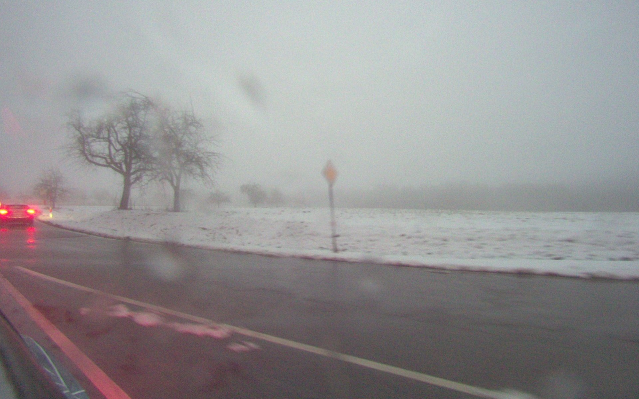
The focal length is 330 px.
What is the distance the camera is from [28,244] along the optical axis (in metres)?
13.3

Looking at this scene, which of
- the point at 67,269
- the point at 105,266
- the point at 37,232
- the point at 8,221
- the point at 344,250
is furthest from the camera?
the point at 8,221

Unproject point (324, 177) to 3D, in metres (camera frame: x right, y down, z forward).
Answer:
(0.29, -0.61, 9.87)

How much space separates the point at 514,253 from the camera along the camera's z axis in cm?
982

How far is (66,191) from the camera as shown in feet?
201

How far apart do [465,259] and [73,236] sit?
17.9 metres

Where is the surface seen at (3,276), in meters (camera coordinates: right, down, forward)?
(-6.75, 1.65, 7.20)

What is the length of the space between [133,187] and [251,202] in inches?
488

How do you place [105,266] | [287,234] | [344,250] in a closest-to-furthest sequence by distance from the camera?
[105,266] → [344,250] → [287,234]

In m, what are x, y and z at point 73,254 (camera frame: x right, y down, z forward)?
(-7.43, 1.70, 10.24)

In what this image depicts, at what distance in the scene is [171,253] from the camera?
1053 centimetres

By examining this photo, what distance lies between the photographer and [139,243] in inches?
544

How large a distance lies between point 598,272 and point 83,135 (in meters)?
33.1

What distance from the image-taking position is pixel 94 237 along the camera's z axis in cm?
1613

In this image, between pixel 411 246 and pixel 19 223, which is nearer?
pixel 411 246

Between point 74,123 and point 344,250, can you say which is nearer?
point 344,250

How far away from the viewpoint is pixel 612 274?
21.7 feet

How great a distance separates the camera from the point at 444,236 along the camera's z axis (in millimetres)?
11190

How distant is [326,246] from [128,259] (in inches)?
253

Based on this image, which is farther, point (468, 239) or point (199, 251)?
point (199, 251)

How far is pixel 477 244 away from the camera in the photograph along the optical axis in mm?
10450

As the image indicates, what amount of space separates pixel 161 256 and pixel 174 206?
14.1 meters

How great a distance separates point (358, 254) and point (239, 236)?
5996 mm
